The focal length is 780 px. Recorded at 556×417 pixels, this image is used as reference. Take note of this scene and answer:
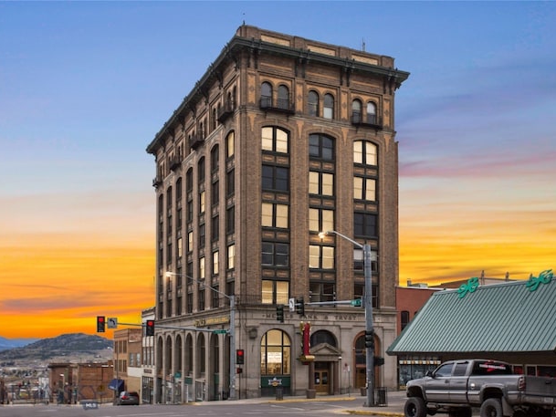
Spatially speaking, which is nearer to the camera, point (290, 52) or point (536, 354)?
point (536, 354)

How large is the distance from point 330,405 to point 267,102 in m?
29.7

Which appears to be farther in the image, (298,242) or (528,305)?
(298,242)

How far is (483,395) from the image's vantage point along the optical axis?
26.8 metres

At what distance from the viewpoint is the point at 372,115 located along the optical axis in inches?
2995

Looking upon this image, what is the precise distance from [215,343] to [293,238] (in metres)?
13.3

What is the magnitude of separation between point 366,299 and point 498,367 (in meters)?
18.0

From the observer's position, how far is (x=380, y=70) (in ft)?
247

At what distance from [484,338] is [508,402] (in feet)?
28.1

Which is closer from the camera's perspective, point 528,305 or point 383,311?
point 528,305

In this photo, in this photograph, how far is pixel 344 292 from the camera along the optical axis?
71900mm

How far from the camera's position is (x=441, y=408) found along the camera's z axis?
97.9ft

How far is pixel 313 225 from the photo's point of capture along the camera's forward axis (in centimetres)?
7192

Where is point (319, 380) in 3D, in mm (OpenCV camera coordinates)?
(3791, 15492, 70415)

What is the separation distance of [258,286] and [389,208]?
15.8 m

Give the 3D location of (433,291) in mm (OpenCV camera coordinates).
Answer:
(15588, 8344, 78276)

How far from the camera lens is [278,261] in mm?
70063

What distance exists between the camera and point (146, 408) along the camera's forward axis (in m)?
52.2

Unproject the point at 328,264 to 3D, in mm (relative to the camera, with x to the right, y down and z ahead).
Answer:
(4653, 5160, 72284)

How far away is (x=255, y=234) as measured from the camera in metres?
69.0

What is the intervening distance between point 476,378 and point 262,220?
143 ft
